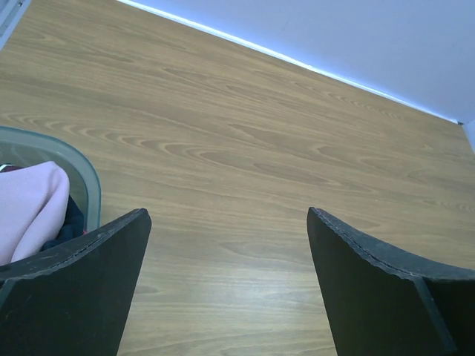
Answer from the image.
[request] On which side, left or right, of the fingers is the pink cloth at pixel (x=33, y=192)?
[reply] left
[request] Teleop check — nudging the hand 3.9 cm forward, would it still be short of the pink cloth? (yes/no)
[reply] yes
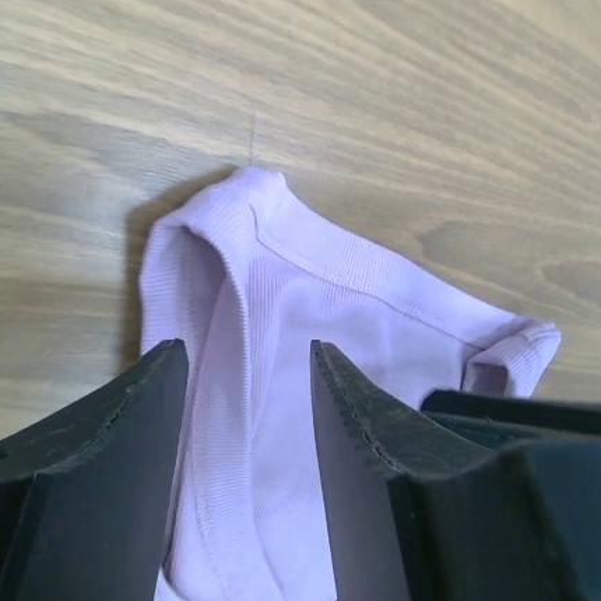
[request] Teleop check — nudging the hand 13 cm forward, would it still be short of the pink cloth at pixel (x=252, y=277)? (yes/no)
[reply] no
